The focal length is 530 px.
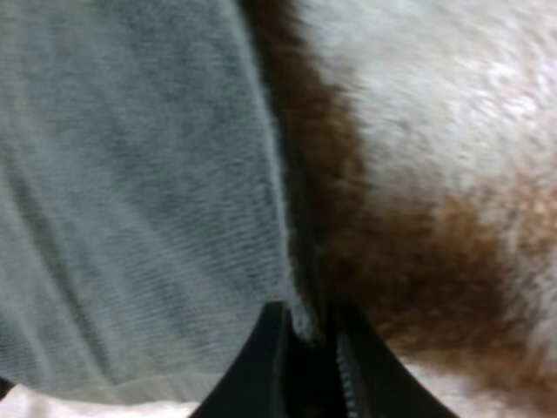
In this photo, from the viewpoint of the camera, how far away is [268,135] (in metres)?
0.12

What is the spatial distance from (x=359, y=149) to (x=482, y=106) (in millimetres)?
29

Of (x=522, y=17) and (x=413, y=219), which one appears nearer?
(x=522, y=17)

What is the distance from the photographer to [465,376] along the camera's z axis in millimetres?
136

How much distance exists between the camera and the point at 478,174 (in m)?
0.12

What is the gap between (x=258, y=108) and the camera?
12.1 cm

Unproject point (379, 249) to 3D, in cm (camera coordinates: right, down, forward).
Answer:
(2.2, 0.8, 12.3)

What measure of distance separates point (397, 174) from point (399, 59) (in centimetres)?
2.6

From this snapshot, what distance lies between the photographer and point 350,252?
126 mm

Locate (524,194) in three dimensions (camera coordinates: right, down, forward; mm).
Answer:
(50, -5, 112)

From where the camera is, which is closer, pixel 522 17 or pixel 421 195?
pixel 522 17

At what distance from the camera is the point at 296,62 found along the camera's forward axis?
0.12m

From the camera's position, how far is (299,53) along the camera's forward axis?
12.5cm

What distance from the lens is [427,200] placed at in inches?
4.96

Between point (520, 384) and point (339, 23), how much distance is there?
0.313ft

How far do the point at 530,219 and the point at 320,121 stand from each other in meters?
0.05

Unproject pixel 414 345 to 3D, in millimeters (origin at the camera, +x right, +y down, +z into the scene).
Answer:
(34, 34, 141)

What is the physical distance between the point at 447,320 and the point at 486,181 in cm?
3.8

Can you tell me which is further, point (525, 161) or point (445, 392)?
point (445, 392)

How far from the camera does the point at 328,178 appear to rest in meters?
0.12
